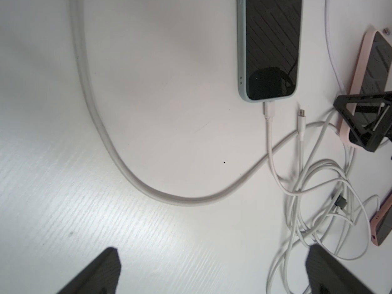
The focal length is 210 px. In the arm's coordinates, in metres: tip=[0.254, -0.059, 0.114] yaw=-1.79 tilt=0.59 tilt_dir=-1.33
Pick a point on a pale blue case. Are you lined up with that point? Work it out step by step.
Pale blue case: at (240, 37)
Going straight down, the gripper lands at: (153, 171)
Error right in the image ≈ 0.083 m
Error up in the image ≈ 0.109 m
Image right, in the arm's axes = (cos(yaw), sin(yaw)) = (cos(-1.79), sin(-1.79)) = (-0.217, -0.976)
Image up, in the arm's axes = (-sin(yaw), cos(yaw)) = (0.976, -0.217)
Move = error right × image right + error up × image up = 0.083 × (-0.217, -0.976) + 0.109 × (0.976, -0.217) = (0.088, -0.105) m
Goal = tip + move = (0.254, -0.059) + (0.088, -0.105) = (0.342, -0.164) m
Distance to move = √(0.088² + (-0.105)²) = 0.137 m
Lined up (within 0.02 m)? 0.137 ≥ 0.02, so no
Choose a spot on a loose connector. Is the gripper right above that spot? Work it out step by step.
Loose connector: at (301, 112)
Going straight down, the gripper lands at: (153, 171)
Error right in the image ≈ 0.178 m
Error up in the image ≈ 0.039 m
Image right, in the arm's axes = (cos(yaw), sin(yaw)) = (cos(-1.79), sin(-1.79)) = (-0.217, -0.976)
Image up, in the arm's axes = (-sin(yaw), cos(yaw)) = (0.976, -0.217)
Move = error right × image right + error up × image up = 0.178 × (-0.217, -0.976) + 0.039 × (0.976, -0.217) = (-0.001, -0.182) m
Goal = tip + move = (0.254, -0.059) + (-0.001, -0.182) = (0.253, -0.241) m
Distance to move = √((-0.001)² + (-0.182)²) = 0.182 m
Lined up (within 0.02 m)? 0.182 ≥ 0.02, so no
